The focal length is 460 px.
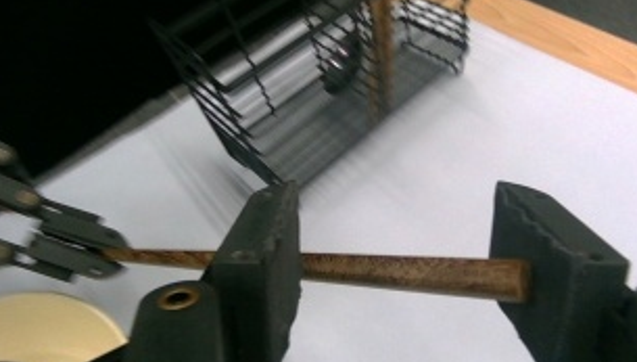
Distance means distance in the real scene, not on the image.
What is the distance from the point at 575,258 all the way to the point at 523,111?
317 mm

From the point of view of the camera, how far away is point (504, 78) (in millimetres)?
379

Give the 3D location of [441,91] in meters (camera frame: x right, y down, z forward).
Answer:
(0.106, -0.077, 0.384)

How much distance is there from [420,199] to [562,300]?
25.6 centimetres

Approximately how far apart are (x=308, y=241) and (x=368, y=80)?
0.410 ft

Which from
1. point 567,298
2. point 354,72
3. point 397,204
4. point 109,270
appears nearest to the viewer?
point 567,298

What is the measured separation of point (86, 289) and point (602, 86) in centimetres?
42.6

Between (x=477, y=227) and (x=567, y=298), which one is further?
(x=477, y=227)

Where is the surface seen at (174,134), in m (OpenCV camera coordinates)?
(-0.129, -0.042, 0.424)

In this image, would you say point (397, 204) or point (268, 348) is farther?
point (397, 204)

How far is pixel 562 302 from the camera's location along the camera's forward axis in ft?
0.230

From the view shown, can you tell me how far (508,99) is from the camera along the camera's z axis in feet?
1.189

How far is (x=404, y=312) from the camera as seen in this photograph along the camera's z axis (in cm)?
27.6

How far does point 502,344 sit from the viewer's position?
0.825 feet

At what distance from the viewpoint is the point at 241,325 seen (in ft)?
0.245

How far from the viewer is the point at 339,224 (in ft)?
1.069

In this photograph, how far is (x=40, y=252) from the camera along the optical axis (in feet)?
0.652

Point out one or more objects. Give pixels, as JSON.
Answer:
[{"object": "chopstick", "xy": [395, 273]}]
